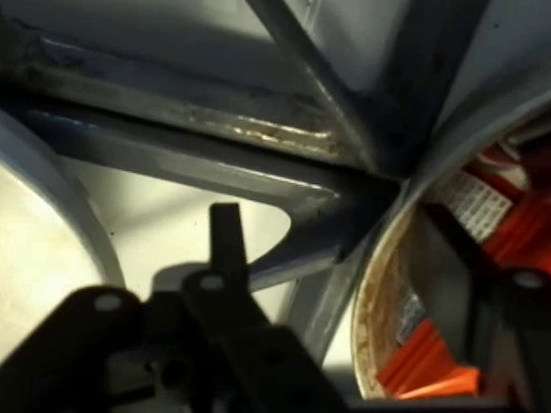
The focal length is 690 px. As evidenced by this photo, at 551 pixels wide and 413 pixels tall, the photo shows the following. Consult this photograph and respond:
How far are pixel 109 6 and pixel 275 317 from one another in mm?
138

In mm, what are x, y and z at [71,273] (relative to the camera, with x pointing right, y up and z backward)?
(-57, -19, -191)

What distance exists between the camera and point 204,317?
0.377 ft

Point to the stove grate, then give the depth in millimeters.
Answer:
[200,169], 218 millimeters

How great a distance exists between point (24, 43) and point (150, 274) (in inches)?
4.62

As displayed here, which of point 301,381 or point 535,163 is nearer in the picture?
point 301,381

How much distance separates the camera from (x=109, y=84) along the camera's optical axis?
0.670ft

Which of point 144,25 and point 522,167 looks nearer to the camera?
point 522,167

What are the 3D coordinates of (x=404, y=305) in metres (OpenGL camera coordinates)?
(0.038, -0.030, -0.218)

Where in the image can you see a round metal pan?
[383, 320]

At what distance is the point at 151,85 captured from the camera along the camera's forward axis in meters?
0.21

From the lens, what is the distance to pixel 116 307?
0.376 feet

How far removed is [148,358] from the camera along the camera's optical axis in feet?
0.38

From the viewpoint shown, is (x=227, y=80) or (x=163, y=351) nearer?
(x=163, y=351)

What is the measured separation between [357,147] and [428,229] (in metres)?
0.04

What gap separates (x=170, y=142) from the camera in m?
0.21

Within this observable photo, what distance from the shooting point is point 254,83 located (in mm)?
215

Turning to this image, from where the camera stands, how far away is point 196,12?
0.21m

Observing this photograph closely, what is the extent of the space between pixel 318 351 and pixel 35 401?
0.18 meters
